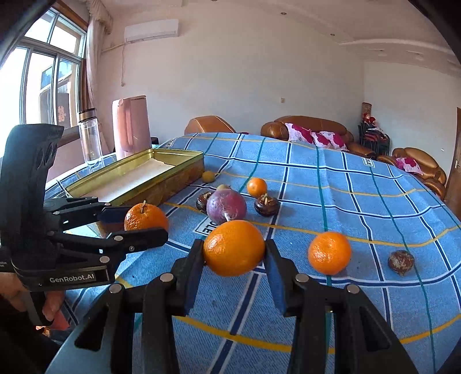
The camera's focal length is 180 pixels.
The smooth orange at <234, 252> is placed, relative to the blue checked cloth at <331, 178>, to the left in this shot.
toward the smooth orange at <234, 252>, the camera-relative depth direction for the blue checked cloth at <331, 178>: closer
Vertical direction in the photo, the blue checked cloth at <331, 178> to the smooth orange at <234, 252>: down.
